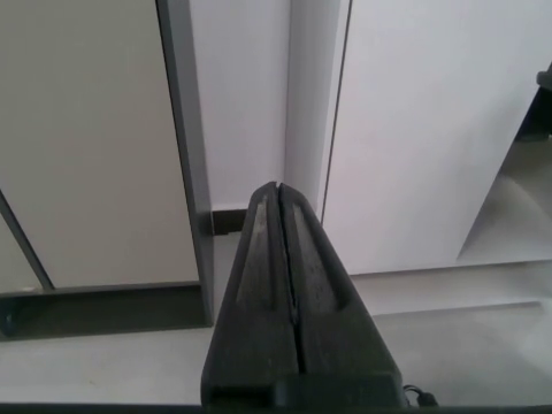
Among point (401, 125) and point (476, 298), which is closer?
point (401, 125)

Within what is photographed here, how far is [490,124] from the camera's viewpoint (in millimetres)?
444

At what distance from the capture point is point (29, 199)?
1.381ft

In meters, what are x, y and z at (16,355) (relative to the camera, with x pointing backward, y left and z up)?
(-0.573, 0.422, -0.243)

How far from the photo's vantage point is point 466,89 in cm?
41.1

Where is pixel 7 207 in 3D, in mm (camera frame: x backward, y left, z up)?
(-422, 320, -1)

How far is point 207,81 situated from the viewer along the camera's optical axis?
613 mm

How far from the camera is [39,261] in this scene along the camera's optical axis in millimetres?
484

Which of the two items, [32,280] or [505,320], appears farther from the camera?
[505,320]

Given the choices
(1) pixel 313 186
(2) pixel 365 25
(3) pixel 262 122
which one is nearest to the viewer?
(2) pixel 365 25

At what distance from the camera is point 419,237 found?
1.796 feet

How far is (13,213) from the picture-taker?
432 millimetres

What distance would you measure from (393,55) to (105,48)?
0.27m

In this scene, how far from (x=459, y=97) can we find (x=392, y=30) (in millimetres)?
113

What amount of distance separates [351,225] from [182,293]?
322 mm

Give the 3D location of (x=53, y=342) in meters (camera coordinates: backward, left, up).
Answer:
(-0.594, 0.371, -0.226)

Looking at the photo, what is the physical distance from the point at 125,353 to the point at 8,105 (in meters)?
0.41

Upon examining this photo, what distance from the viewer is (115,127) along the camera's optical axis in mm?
381

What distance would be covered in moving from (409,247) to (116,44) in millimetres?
457

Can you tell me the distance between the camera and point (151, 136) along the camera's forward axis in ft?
1.29

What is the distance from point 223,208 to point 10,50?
19.54 inches

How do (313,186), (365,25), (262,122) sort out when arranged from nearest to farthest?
(365,25) < (313,186) < (262,122)
